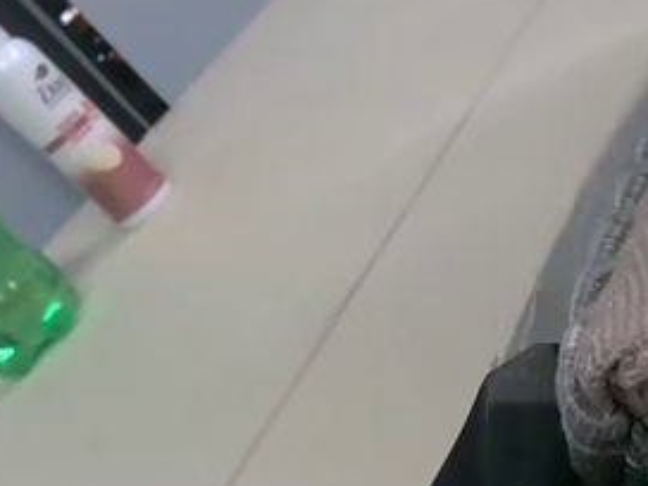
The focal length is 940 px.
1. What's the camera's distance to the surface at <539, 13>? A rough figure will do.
roughly 38cm
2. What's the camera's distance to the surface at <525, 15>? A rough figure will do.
roughly 39cm
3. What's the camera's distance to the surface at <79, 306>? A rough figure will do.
roughly 51cm
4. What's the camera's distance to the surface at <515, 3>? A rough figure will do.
roughly 41cm
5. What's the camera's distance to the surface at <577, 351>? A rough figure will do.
roughly 6cm
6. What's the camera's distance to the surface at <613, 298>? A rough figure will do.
roughly 6cm
